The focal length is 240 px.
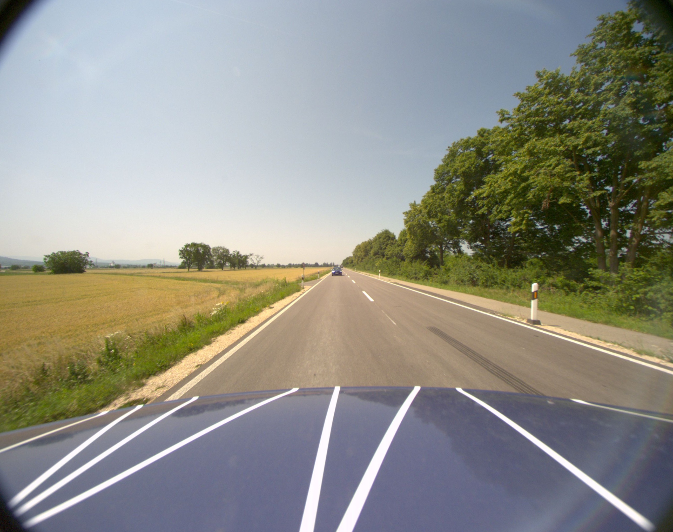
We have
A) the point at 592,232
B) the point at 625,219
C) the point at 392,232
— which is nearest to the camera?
the point at 625,219

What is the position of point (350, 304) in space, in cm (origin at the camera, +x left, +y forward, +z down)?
(-57, 1034, 155)

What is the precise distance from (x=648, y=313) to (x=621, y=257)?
1084cm

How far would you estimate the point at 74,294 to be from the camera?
21.1 meters

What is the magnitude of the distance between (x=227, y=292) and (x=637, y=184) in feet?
87.5

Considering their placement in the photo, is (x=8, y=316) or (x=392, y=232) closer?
(x=8, y=316)

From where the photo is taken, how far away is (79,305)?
50.1ft

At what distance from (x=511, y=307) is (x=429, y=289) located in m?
7.63

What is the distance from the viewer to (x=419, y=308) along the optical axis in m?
9.17

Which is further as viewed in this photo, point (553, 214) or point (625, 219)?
point (553, 214)

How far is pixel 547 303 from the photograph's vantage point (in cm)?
1034

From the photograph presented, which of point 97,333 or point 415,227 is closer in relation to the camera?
point 97,333

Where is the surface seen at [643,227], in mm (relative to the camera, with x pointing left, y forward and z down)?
(-15718, 12167, -2138)

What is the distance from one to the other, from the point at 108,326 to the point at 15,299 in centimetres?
1624

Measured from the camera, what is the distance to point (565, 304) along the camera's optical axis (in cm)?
990

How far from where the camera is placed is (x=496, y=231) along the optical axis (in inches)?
894

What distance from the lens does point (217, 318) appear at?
8.27 meters

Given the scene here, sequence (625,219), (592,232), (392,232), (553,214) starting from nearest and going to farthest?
(625,219) → (592,232) → (553,214) → (392,232)

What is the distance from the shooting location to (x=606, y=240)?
41.2 feet

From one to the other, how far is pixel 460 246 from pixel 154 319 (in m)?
34.7

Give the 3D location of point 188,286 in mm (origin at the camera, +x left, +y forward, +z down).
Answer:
(16775, 26609, 1990)

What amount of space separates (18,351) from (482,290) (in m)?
20.2

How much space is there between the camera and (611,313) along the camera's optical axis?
328 inches
